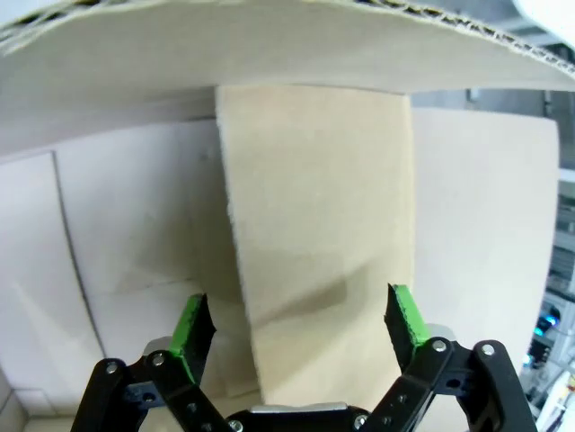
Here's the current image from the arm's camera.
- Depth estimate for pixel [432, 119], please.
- 310 mm
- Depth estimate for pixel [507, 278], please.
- 409 mm
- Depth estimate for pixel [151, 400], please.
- 91 mm
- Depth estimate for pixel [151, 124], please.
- 214 mm
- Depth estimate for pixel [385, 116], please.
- 156 mm
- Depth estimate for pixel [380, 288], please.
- 176 mm
